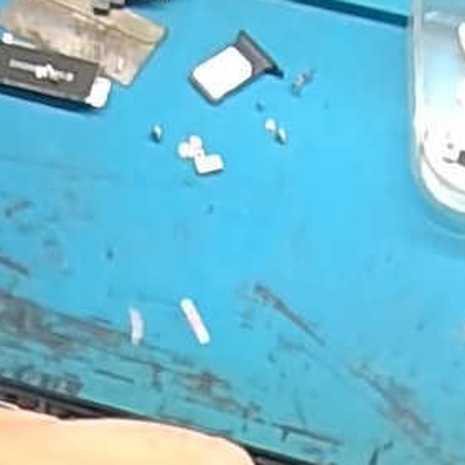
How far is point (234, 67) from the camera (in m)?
0.24
